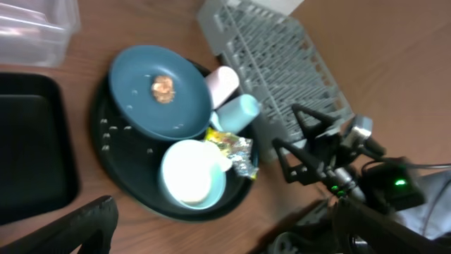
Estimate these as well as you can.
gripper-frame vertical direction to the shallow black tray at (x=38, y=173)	Down
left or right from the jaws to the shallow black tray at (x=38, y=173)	Left
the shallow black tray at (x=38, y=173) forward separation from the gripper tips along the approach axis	17 cm
